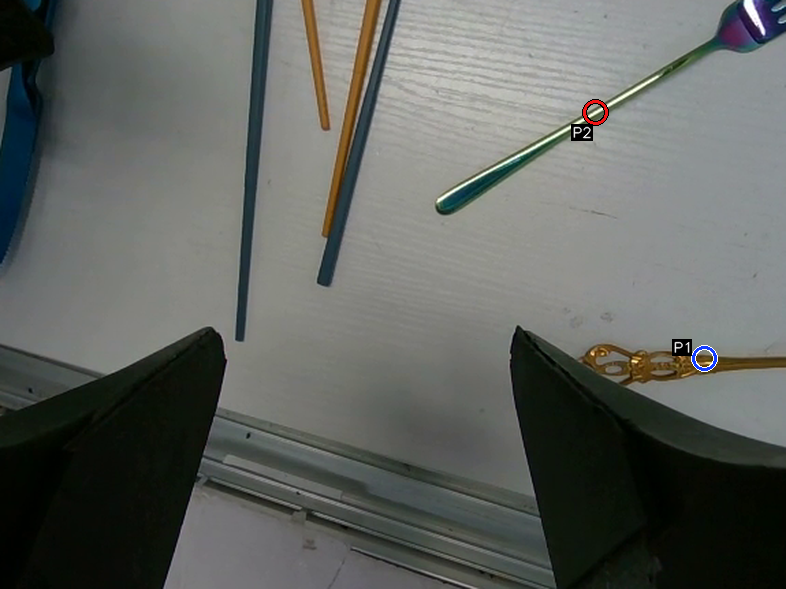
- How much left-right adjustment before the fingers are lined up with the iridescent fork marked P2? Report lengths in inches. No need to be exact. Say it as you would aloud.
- Four inches right
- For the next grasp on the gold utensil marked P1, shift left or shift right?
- Right
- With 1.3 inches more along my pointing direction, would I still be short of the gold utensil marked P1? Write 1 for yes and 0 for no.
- 1
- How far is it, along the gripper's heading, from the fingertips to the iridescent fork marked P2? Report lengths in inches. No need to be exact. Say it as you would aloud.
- Six inches
